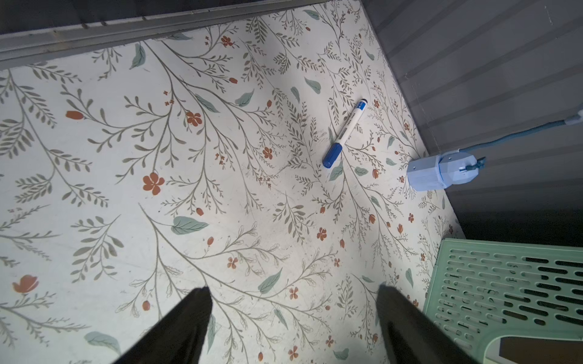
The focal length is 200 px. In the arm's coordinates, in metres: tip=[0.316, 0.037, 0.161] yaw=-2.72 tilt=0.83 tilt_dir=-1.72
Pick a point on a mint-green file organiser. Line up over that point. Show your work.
Mint-green file organiser: pixel (504, 284)
Going straight down, the gripper lands at: (221, 258)
Error right in the image ≈ 0.403 m
Error up in the image ≈ -0.052 m
Image right, in the arm's axes = (cos(yaw), sin(yaw)) = (cos(-2.72), sin(-2.72)) = (-0.912, -0.409)
Image up, in the arm's axes = (-sin(yaw), cos(yaw)) = (0.409, -0.912)
Move = error right × image right + error up × image up = 0.403 × (-0.912, -0.409) + (-0.052) × (0.409, -0.912) = (-0.389, -0.117) m
New position = tip + move = (0.316, 0.037) + (-0.389, -0.117) = (-0.073, -0.080) m
Length of the move = √((-0.389)² + (-0.117)²) = 0.406 m
Lined up already (within 0.02 m)? 0.406 ≥ 0.02, so no
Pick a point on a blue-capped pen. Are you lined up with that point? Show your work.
Blue-capped pen: pixel (345, 133)
Going straight down, the gripper lands at: (221, 258)
Error right in the image ≈ 0.168 m
Error up in the image ≈ 0.160 m
Image right, in the arm's axes = (cos(yaw), sin(yaw)) = (cos(-2.72), sin(-2.72)) = (-0.912, -0.409)
Image up, in the arm's axes = (-sin(yaw), cos(yaw)) = (0.409, -0.912)
Move = error right × image right + error up × image up = 0.168 × (-0.912, -0.409) + 0.160 × (0.409, -0.912) = (-0.088, -0.215) m
New position = tip + move = (0.316, 0.037) + (-0.088, -0.215) = (0.228, -0.178) m
Length of the move = √((-0.088)² + (-0.215)²) = 0.232 m
Lined up (within 0.02 m)? 0.232 ≥ 0.02, so no
